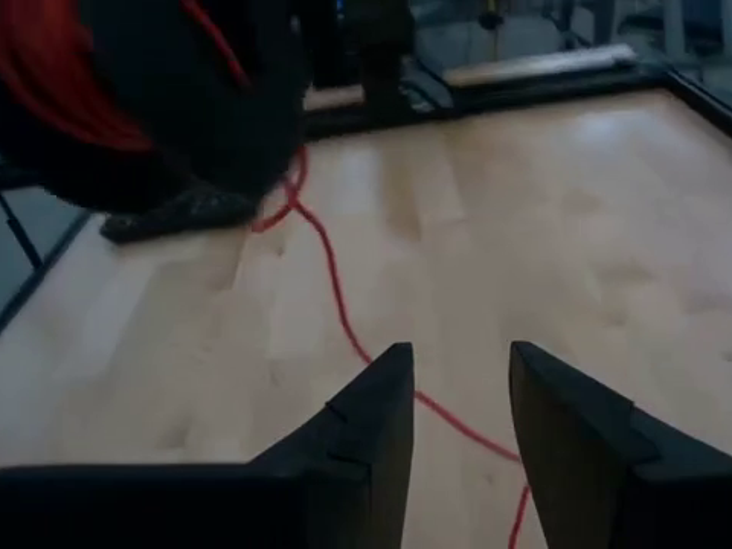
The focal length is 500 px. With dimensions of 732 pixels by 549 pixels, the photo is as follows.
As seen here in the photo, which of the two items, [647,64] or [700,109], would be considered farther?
[647,64]

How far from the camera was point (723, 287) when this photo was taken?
338mm

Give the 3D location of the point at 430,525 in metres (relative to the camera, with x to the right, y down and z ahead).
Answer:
(0.034, 0.132, 0.257)

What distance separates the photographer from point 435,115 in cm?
63.7

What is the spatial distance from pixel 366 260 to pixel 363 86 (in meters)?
0.291

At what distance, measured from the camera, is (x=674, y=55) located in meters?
1.703

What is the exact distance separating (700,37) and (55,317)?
2.071m

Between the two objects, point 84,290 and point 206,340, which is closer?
point 206,340

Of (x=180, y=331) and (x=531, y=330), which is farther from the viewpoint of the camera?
(x=180, y=331)

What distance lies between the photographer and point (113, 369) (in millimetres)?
394

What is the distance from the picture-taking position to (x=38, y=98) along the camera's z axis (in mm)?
111

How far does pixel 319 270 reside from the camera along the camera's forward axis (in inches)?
17.45

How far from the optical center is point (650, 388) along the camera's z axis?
290 millimetres

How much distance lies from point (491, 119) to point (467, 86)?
0.091m

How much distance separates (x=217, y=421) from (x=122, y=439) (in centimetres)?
6.3

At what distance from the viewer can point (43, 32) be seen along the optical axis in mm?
105

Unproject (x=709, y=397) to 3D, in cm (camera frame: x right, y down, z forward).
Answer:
(20.6, 7.4, 27.6)
